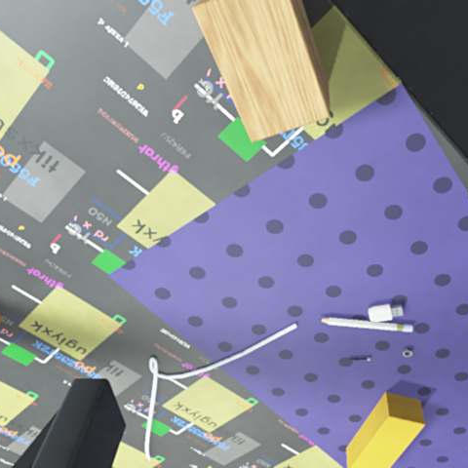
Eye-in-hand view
How much approach distance remains between the fingertips and the pencil @ column 368, row 324?
a. 656mm b. 302mm
Answer:
b
Measure the gap from the fingertips to the plug @ column 384, row 312.
a. 766mm b. 407mm
Answer:
b
what's the forward distance to the block @ column 267, row 62 from the fingertips along the approach axis
a. 68mm b. 128mm c. 241mm d. 453mm
Answer:
c
Distance from the end of the fingers to the spot at pixel column 377, row 322, please.
a. 1840mm b. 425mm c. 204mm d. 884mm
Answer:
b
lateral offset of the pencil @ column 368, row 324 from the gripper fingers?
a. left: 62mm b. right: 62mm
Answer:
b
Is the robot's tool lined up with the block @ column 267, row 62, allowing 10mm of error?
a. No b. Yes
Answer:
a
